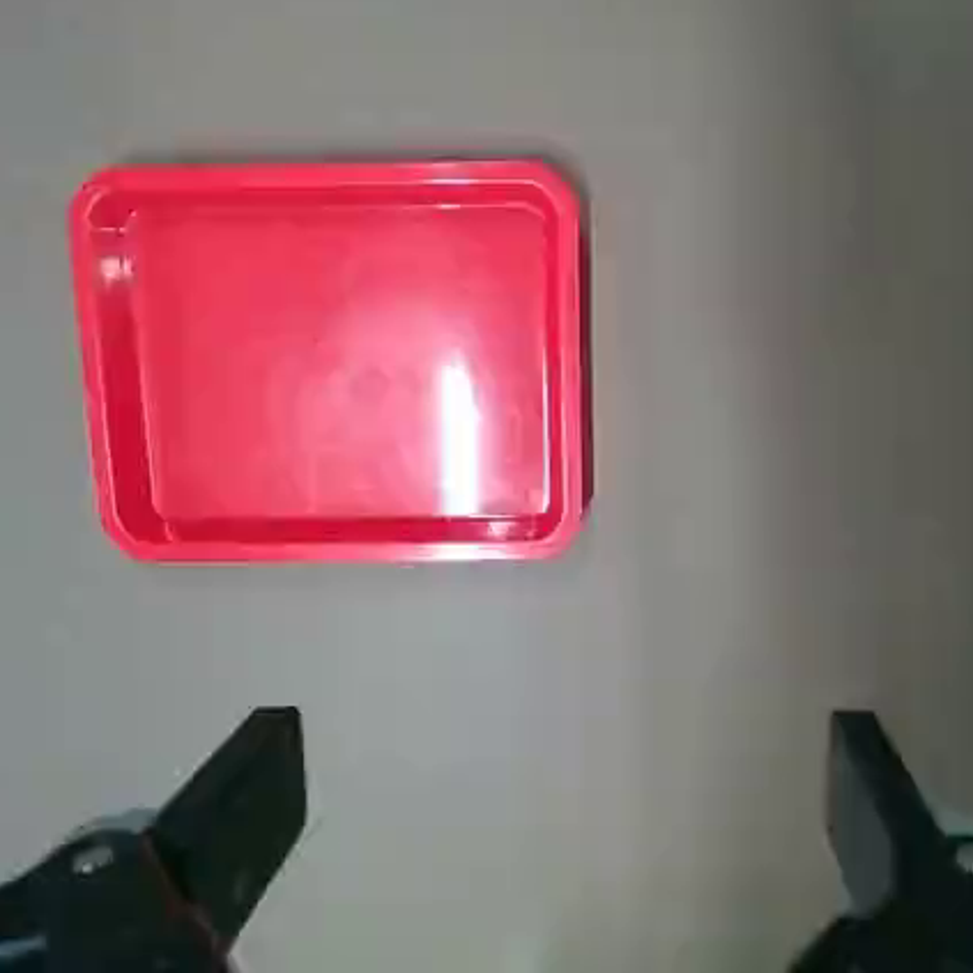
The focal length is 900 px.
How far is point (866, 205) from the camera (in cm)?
60.3
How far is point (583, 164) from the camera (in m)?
0.60
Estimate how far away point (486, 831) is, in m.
0.68
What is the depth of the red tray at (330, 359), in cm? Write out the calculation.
Physical span ≈ 34.3 cm
Opposite edges: (81, 366), (587, 357)
Span in pixels = √((587 − 81)² + (366 − 357)²) = 506 px
Distance = focal length × physical span ÷ span in pixels = 900 × 34.3 ÷ 506 = 61.0 cm
